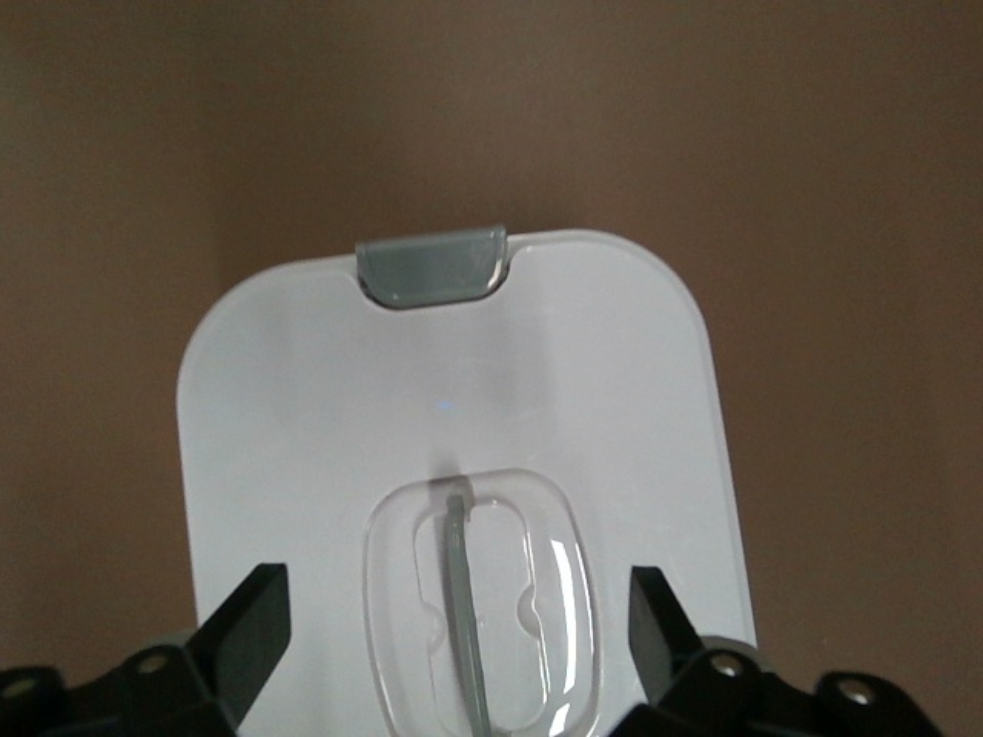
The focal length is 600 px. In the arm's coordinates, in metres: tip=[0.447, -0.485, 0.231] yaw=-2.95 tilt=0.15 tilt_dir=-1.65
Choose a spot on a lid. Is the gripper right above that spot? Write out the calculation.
Lid: pixel (458, 469)
Where the gripper would land: (464, 531)
Offset right in the image: about -0.003 m
Offset up in the image: about 0.027 m
Image right, in the arm's axes = (cos(yaw), sin(yaw)) = (cos(-2.95), sin(-2.95)) = (-0.982, -0.190)
Image up, in the arm's axes = (-sin(yaw), cos(yaw)) = (0.190, -0.982)
Move = offset right * image right + offset up * image up = -0.003 * (-0.982, -0.190) + 0.027 * (0.190, -0.982) = (0.008, -0.026) m
Target = tip + move = (0.447, -0.485) + (0.008, -0.026) = (0.455, -0.511) m
Distance to move = sqrt(0.008^2 + (-0.026)^2) = 0.027 m
Lined up (within 0.02 m)? 0.027 >= 0.02, so no
